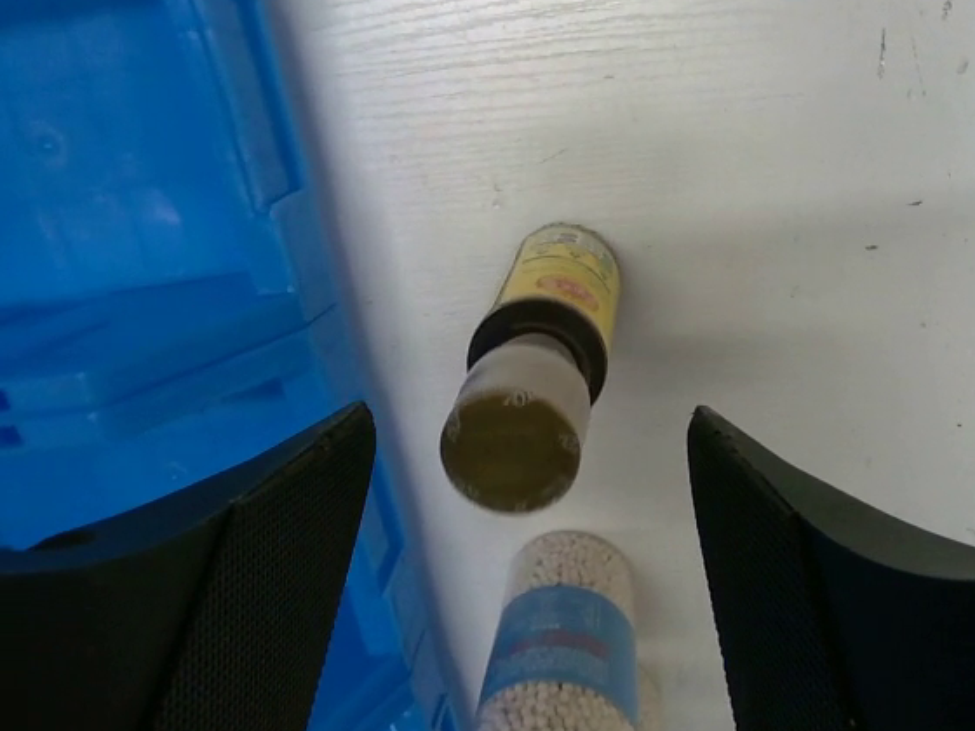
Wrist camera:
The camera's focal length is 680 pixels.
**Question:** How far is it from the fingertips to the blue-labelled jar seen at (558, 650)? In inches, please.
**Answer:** Approx. 5.2 in

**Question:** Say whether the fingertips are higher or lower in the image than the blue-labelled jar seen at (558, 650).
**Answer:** Higher

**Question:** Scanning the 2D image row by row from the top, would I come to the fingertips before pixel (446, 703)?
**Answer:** Yes

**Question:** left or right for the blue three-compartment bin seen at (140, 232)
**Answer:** Left

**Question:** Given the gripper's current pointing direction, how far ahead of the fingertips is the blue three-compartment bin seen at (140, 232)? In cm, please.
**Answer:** Approx. 13.1 cm

